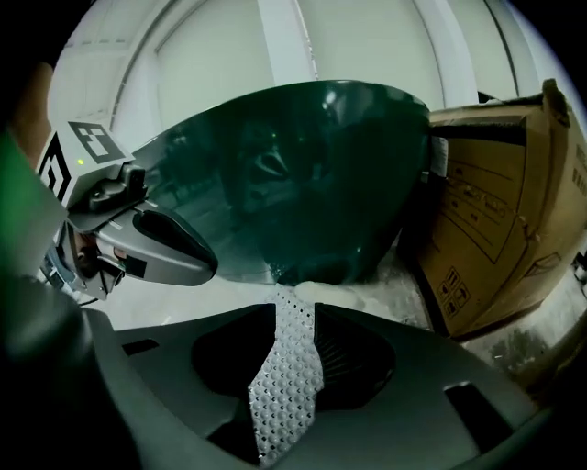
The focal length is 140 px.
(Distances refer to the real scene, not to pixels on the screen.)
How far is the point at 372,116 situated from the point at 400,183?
13.1 centimetres

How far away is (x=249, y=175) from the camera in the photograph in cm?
22.4

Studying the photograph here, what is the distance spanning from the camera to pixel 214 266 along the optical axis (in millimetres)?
129

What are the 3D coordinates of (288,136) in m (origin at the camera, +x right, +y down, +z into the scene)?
(-0.007, -0.144, 0.175)

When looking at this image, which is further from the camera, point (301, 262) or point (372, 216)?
point (301, 262)

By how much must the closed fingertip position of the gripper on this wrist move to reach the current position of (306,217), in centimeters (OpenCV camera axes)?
(3.4, -9.0, 16.1)

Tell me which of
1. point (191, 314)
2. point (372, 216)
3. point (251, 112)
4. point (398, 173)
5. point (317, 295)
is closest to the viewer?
point (251, 112)

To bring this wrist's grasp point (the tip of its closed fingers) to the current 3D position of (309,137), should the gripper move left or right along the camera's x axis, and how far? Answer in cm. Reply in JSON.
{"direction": "right", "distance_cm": 3.0}

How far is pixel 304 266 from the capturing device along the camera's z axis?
392 mm

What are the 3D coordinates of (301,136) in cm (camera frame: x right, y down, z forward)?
(1.2, -14.3, 17.3)

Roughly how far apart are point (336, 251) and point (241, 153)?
0.29 m

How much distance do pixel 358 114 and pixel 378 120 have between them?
0.03m

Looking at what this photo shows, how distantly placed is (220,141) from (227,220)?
17.0 cm

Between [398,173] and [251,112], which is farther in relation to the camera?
[398,173]

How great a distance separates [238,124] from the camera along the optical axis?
16.7 cm

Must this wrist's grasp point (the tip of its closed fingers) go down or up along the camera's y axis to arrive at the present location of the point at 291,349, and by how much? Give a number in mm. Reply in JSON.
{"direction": "down", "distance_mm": 253}

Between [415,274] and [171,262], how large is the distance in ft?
1.93

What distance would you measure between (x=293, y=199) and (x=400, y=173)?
0.653 ft

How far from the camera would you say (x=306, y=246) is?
32.9cm

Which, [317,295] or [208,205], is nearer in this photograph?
[208,205]

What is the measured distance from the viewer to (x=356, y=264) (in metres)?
0.36

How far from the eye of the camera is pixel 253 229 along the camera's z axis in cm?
31.1

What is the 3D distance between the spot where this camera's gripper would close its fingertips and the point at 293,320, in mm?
337

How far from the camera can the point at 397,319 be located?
0.978ft

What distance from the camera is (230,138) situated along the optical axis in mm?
182

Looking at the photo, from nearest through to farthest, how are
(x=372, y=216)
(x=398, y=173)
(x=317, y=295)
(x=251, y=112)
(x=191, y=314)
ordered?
(x=251, y=112) → (x=398, y=173) → (x=372, y=216) → (x=317, y=295) → (x=191, y=314)

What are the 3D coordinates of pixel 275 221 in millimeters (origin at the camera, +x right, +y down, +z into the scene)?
(-37, -30, 286)
